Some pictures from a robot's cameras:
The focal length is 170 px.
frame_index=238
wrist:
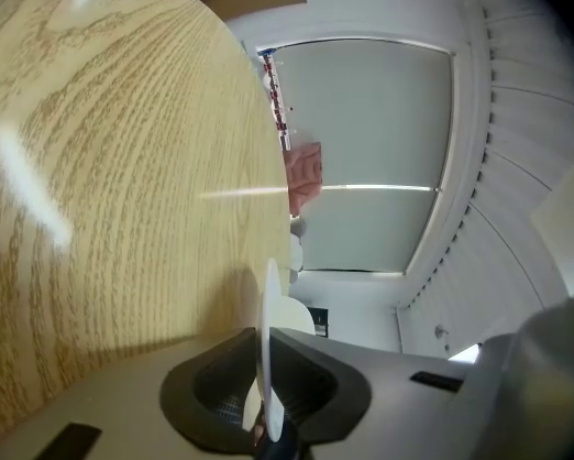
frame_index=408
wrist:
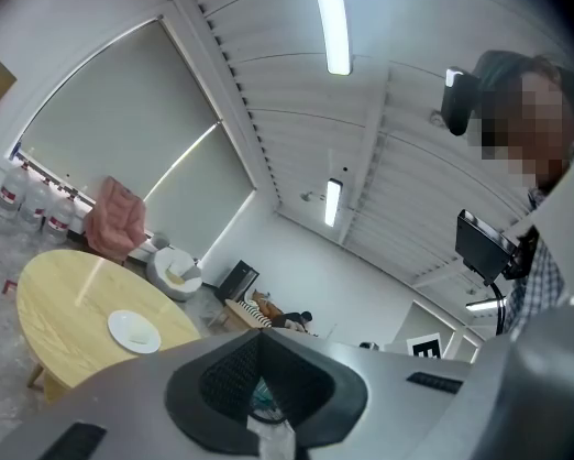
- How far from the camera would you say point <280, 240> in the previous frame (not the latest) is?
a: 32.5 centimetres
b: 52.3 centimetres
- a
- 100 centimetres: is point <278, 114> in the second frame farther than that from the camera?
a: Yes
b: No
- a
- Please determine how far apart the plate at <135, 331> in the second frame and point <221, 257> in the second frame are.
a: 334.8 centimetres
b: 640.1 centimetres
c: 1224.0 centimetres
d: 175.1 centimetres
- a
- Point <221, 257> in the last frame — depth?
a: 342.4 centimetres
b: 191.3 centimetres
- a
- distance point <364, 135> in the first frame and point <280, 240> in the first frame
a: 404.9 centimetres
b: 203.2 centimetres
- b
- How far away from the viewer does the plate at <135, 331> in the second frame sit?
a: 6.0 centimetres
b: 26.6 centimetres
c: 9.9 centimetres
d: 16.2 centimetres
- b
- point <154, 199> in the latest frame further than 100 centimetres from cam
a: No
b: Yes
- b
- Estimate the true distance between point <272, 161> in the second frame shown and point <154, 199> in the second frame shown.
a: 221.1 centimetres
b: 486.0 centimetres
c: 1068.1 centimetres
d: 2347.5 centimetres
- a
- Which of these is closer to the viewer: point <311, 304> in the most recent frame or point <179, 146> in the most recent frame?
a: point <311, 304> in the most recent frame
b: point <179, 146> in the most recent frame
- b
